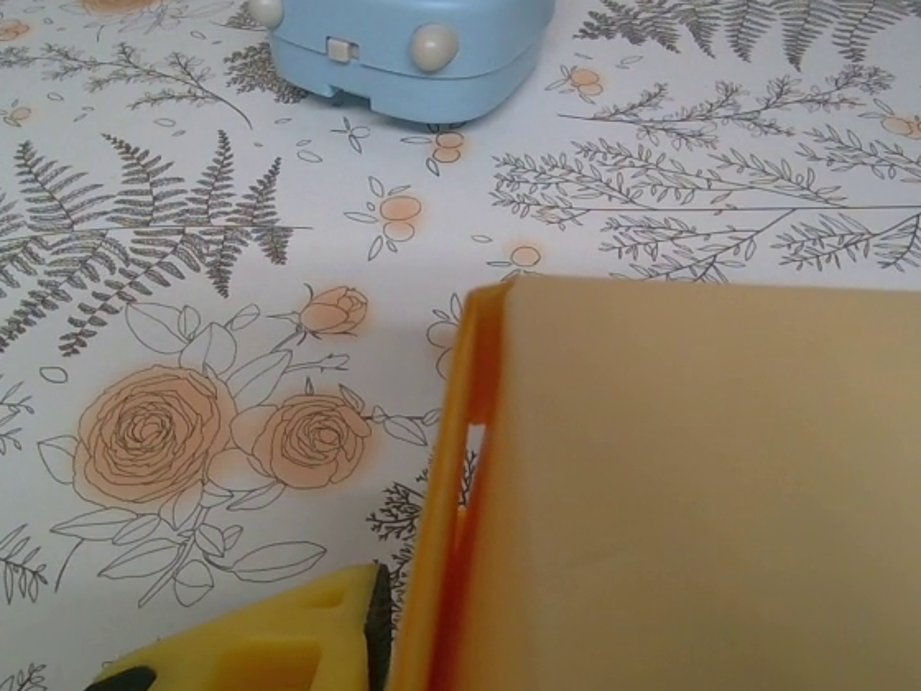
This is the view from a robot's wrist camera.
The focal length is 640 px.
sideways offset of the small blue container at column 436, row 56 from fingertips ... Right by 0.6cm
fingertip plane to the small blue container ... 13.6cm
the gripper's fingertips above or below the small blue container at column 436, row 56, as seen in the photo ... Below
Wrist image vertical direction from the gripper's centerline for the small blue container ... Up
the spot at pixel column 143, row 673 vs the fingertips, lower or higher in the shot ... Lower
